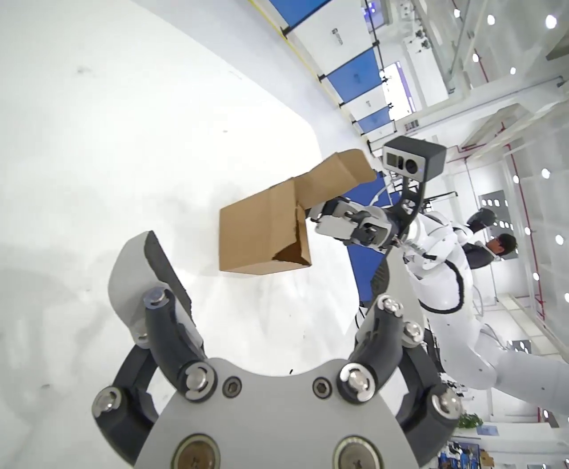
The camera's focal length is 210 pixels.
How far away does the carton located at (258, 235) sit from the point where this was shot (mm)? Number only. 225
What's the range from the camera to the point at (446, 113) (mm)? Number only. 5215
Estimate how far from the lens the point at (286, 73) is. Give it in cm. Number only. 259.1
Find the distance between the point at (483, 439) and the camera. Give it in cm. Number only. 446.4
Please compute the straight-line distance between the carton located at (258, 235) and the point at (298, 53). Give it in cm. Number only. 411.7
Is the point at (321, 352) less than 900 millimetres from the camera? Yep
